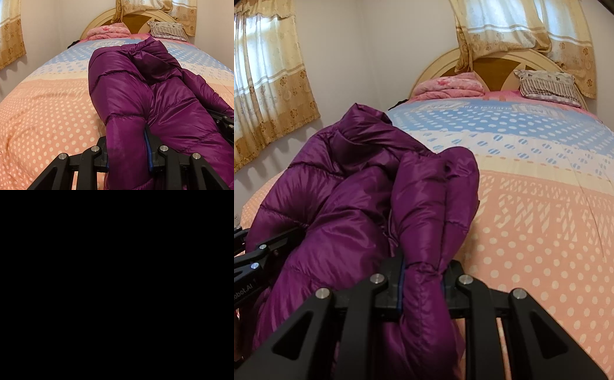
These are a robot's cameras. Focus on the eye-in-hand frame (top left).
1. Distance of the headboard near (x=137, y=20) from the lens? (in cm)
approx. 149.2 cm
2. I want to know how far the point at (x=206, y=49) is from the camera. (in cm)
approx. 149.6 cm
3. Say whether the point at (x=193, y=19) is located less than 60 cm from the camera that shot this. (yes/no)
no
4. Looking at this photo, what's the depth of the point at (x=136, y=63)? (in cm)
approx. 14.6 cm
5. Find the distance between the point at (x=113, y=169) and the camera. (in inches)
approx. 2.5 in
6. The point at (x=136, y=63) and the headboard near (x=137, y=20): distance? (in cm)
approx. 181.7 cm
